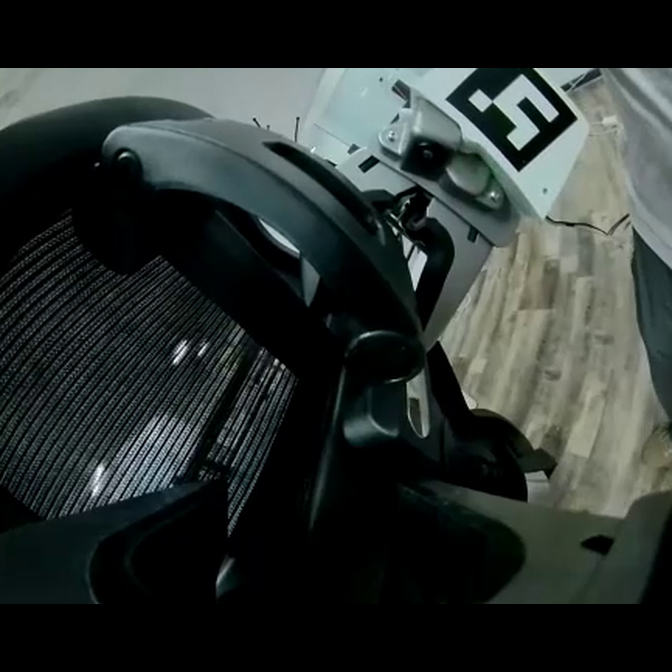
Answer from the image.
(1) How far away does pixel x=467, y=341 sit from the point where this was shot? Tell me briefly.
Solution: Roughly 181 cm from the viewpoint.
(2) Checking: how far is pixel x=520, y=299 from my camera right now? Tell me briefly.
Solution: Roughly 155 cm.
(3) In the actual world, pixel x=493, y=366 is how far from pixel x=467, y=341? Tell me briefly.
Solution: Roughly 36 cm.
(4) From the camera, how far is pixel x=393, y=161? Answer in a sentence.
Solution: The camera is 13 cm from pixel x=393, y=161.
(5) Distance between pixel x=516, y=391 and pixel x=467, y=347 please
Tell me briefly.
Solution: Just about 58 cm.
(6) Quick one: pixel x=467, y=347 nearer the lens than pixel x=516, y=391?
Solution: No.
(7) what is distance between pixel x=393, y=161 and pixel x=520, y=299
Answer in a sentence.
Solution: I'd say 197 cm.
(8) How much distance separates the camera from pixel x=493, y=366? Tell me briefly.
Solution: About 149 cm.
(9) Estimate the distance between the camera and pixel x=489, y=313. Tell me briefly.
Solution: Maybe 176 cm.
